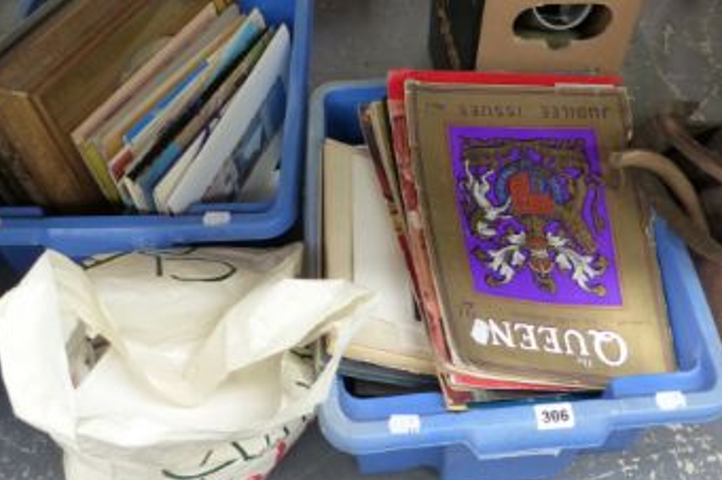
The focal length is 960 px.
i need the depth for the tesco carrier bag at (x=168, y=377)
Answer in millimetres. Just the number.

995

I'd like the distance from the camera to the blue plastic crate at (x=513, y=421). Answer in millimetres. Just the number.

976

